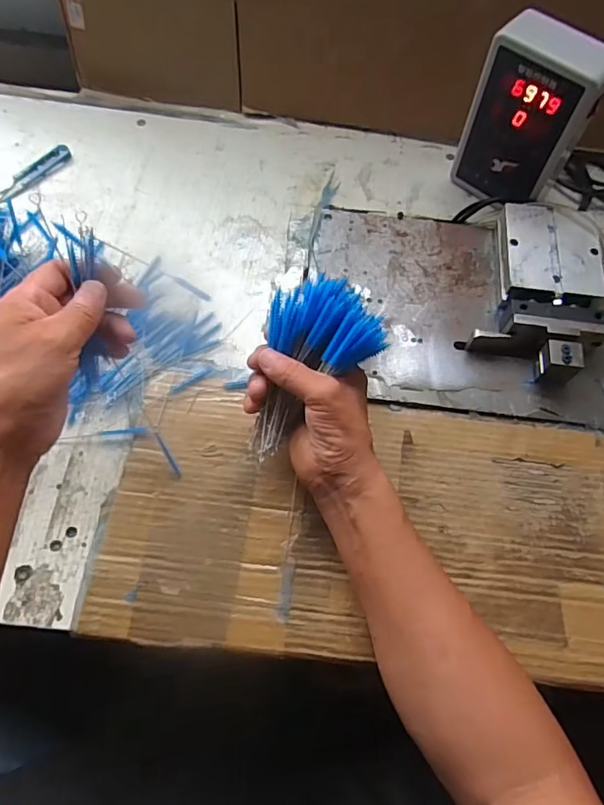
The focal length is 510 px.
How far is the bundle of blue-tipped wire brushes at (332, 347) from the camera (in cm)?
42.5
